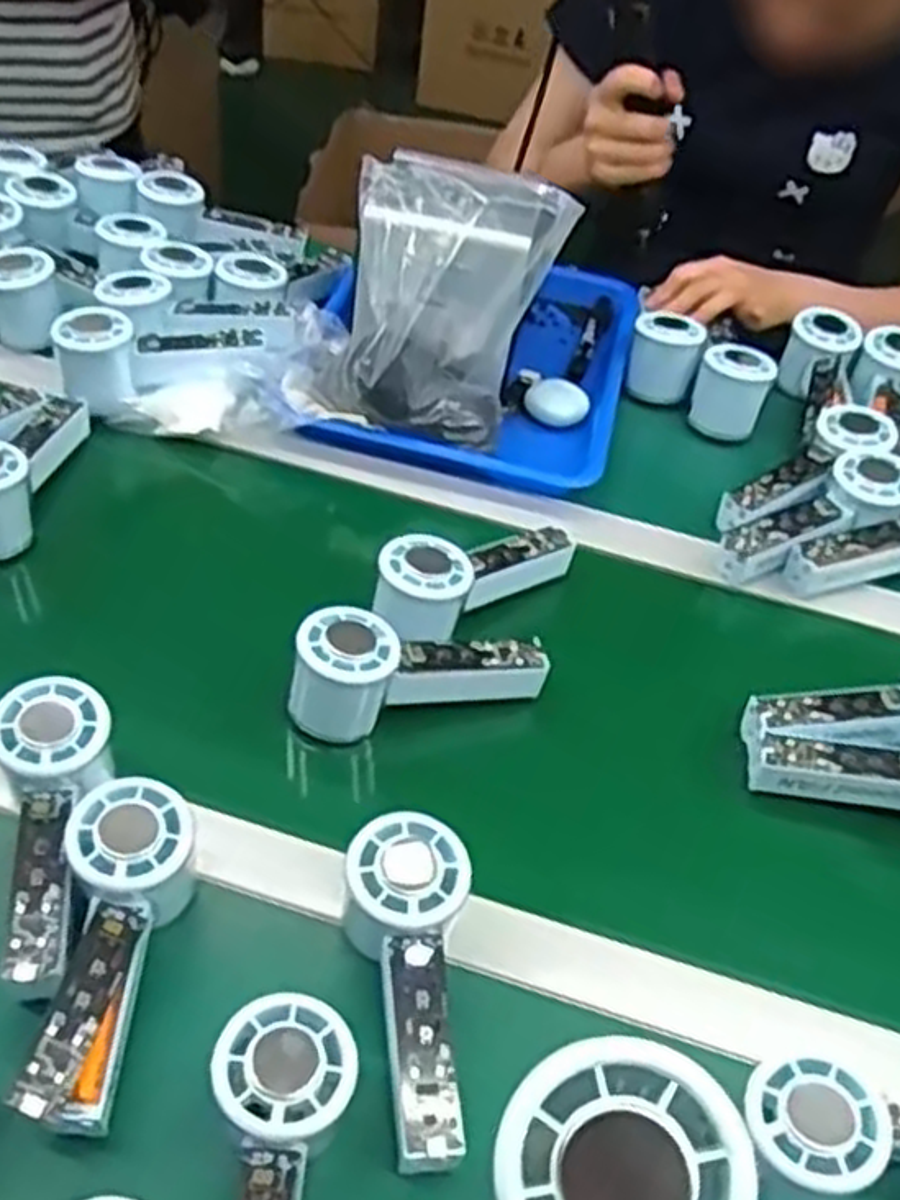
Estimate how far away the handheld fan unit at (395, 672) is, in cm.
63.9
